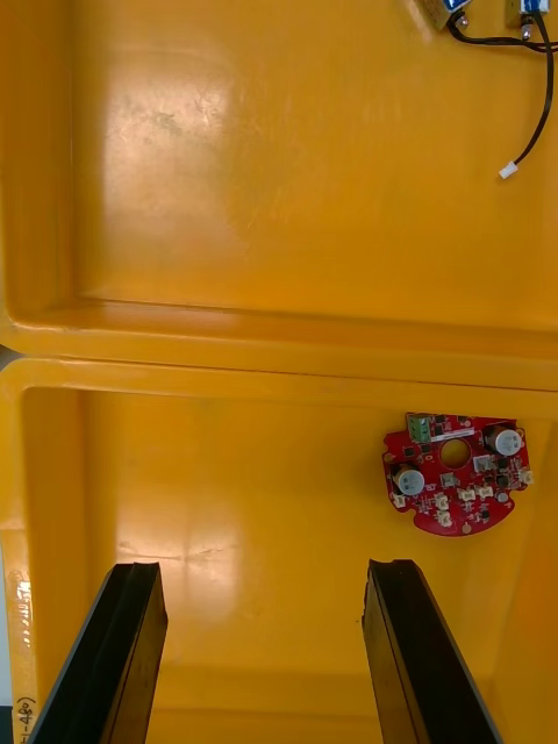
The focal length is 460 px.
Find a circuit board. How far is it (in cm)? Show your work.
Location: (450, 477)
Opposite edges: (385, 475), (531, 475)
Size in pixels = 531 - 385 = 146 px
Physical size ≈ 9.2 cm
Depth = focal length × physical size / size in pixels = 460 × 9.2 / 146 = 29.0 cm
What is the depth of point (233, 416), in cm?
29.0
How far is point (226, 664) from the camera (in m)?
0.34
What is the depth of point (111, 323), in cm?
22.4
